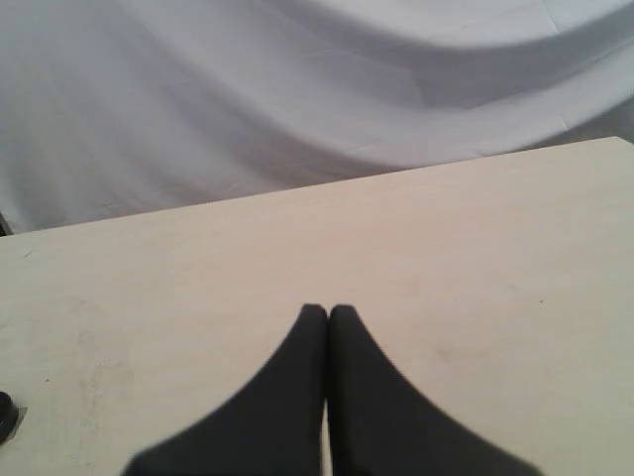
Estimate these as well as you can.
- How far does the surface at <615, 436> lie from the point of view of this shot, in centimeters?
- 31.0 cm, roughly.
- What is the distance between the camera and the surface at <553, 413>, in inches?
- Its depth is about 13.1 in.
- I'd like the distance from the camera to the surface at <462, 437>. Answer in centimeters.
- It's roughly 6.5 cm from the lens.
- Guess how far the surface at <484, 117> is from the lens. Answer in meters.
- Its depth is about 1.257 m.
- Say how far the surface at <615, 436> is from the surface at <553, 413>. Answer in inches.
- Best guess: 1.5 in.
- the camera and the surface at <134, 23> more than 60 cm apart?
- yes
